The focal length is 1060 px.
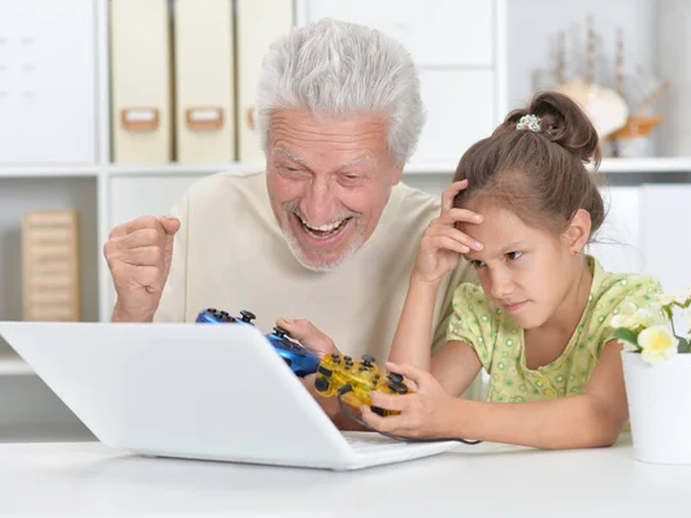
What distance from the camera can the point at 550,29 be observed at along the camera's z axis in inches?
107

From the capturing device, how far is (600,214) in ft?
4.54

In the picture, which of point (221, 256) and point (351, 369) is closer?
point (351, 369)

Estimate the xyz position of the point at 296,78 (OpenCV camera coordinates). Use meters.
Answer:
(-0.06, -0.24, 1.40)

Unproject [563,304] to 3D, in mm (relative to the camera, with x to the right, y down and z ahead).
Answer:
(273, 57, 1331)

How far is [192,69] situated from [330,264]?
0.91 metres

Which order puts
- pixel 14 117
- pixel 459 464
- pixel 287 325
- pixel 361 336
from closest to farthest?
1. pixel 459 464
2. pixel 287 325
3. pixel 361 336
4. pixel 14 117

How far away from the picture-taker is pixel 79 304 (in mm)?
2402

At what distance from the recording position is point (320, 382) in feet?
3.05

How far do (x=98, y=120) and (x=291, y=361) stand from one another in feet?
4.85

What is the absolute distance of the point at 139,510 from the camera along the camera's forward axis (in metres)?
0.73

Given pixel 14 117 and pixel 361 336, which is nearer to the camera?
pixel 361 336

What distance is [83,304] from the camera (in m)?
2.65

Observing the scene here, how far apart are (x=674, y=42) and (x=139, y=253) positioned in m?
1.71

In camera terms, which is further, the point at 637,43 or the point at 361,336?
the point at 637,43

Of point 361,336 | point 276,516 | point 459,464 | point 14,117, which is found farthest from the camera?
point 14,117

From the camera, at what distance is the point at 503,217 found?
4.13ft

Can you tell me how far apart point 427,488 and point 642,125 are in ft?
6.36

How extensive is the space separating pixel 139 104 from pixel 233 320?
1.39m

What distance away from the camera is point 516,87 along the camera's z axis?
2.70 metres

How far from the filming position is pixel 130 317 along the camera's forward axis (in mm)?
1419

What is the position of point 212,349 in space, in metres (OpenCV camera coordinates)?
(-0.09, 0.06, 0.74)

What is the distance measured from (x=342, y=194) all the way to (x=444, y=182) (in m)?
1.16
